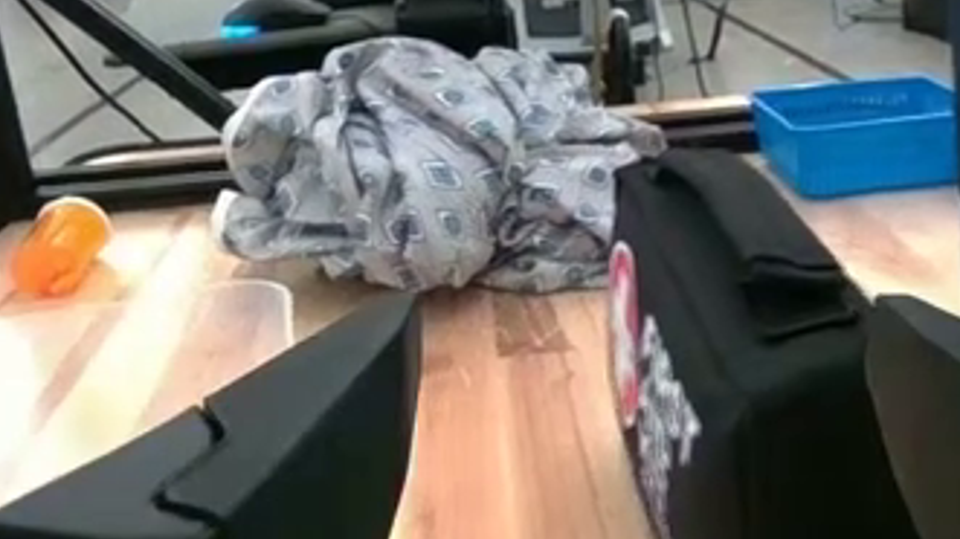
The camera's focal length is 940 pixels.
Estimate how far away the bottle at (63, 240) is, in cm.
60.6
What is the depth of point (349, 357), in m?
0.09
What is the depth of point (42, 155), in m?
0.90
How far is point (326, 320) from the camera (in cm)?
54.4
